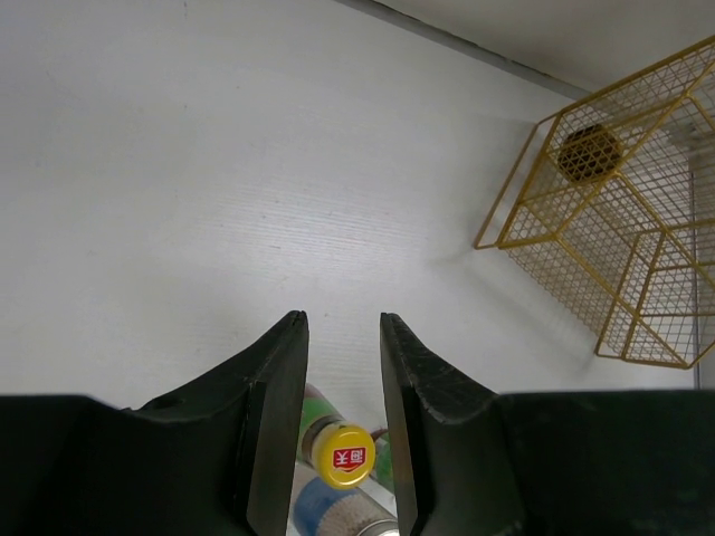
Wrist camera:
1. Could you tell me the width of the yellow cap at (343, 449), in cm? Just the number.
3.3
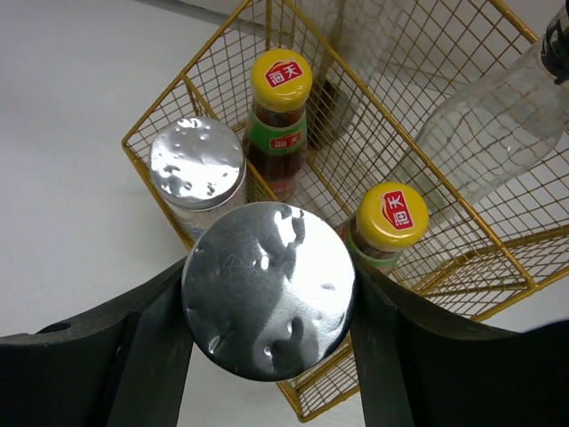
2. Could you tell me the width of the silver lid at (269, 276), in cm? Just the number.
5.2
